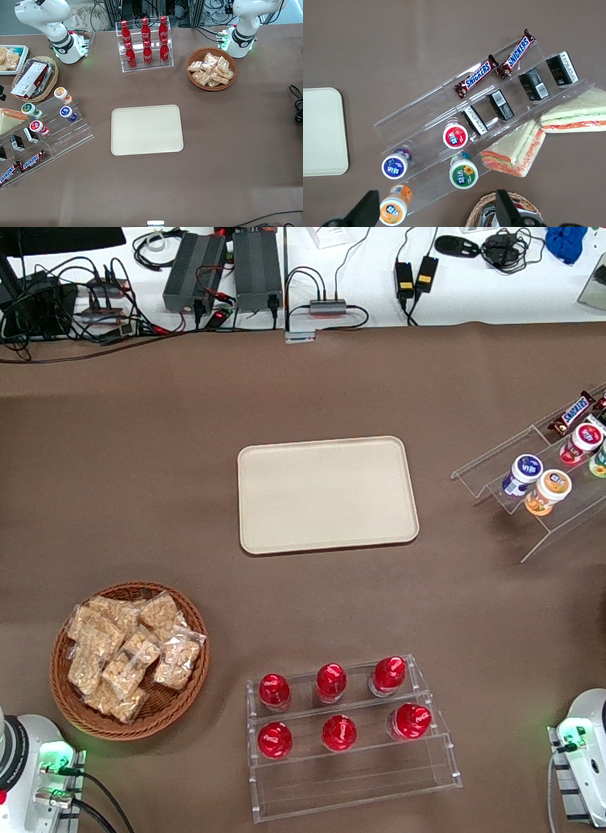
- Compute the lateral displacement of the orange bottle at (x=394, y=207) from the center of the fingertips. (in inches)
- left: 4.0in
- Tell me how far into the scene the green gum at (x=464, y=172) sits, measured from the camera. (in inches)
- 14.9in
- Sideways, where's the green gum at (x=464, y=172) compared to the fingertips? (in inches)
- right: 1.2in
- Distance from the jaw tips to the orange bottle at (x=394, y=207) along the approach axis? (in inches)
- 8.3in
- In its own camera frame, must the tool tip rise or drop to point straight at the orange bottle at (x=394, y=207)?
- down
